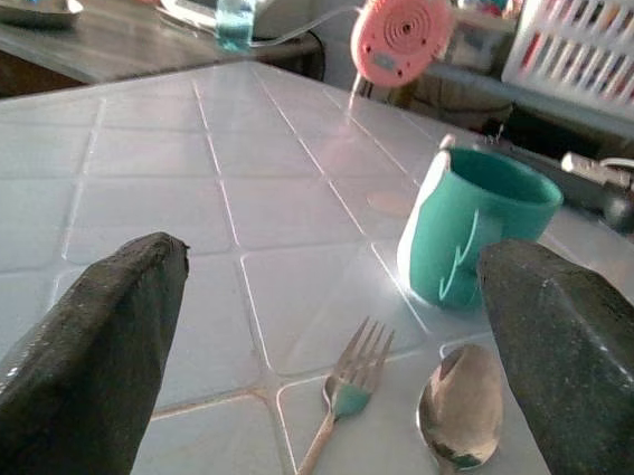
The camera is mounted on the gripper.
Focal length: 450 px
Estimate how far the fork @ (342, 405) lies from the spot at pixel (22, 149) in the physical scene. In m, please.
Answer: 0.323 m.
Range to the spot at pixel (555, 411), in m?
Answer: 0.075 m.
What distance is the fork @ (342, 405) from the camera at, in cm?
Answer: 22.3 cm.
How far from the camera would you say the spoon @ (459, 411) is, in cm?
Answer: 21.9 cm.
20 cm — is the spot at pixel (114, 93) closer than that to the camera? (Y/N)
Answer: N.
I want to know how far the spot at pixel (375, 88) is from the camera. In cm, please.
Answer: 78.5 cm.
